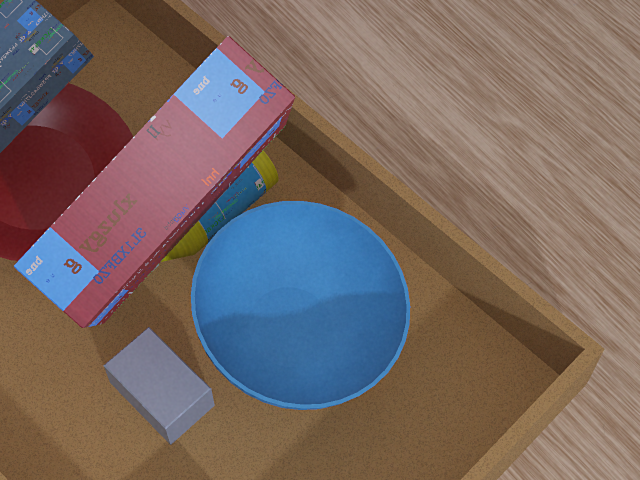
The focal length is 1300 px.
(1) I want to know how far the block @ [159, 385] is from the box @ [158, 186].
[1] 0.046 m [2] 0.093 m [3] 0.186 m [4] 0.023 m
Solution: 3
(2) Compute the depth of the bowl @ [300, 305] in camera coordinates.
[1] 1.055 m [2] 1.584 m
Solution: 1
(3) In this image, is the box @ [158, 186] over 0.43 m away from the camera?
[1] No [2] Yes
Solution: 2
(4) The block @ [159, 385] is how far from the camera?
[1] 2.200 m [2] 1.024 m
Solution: 2
